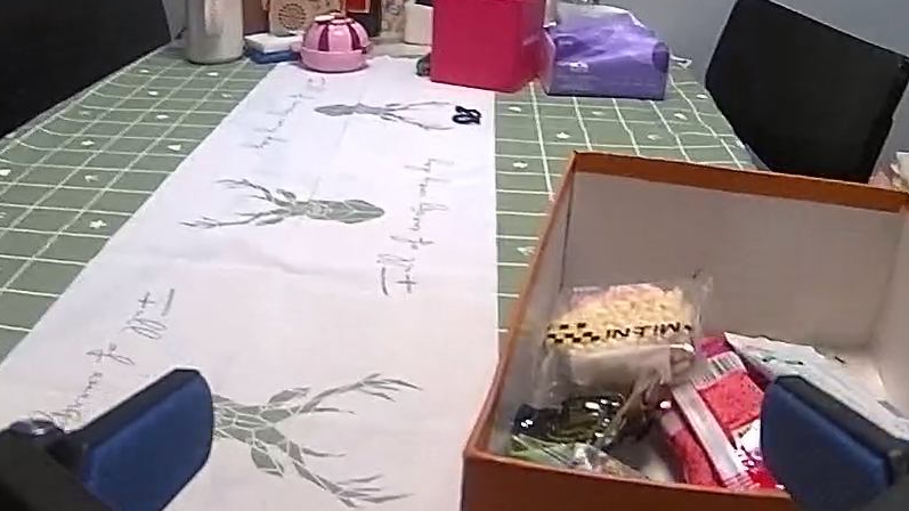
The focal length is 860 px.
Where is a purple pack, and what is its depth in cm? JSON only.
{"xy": [607, 53], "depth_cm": 104.7}
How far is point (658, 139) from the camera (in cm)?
91.6
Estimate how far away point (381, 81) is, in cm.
108.4
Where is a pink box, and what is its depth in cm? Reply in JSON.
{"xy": [487, 32], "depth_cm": 105.0}
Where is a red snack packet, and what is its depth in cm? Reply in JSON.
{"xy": [715, 413], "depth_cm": 39.6}
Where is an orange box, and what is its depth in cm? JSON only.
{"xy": [829, 264], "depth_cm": 50.2}
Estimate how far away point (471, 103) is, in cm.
101.5
